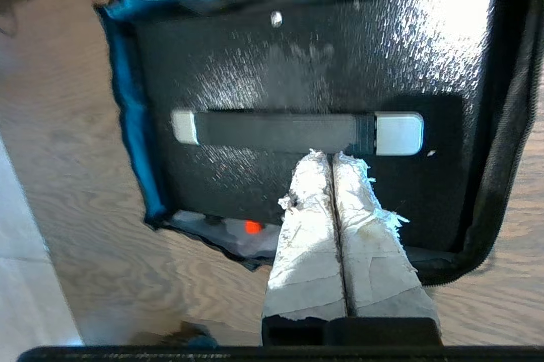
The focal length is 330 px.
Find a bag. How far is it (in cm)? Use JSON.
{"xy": [243, 74], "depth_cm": 23.9}
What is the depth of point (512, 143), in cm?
18.3
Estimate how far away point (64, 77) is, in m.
0.514
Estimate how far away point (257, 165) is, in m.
0.255
